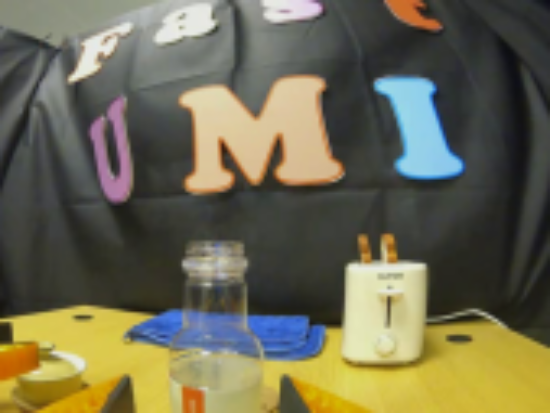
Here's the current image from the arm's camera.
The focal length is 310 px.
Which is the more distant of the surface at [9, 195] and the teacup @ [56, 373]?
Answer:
surface at [9, 195]
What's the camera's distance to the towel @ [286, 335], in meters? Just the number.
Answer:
0.462
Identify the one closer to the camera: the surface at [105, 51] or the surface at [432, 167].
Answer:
surface at [432, 167]
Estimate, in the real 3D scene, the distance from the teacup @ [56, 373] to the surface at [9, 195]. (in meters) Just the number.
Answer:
1.095
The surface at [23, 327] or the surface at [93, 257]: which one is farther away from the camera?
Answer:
surface at [93, 257]
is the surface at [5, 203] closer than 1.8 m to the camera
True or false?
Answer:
True
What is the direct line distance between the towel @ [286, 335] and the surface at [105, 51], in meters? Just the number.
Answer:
1.263
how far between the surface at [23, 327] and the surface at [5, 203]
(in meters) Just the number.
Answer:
0.750
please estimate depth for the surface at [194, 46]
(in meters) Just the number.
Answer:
0.815
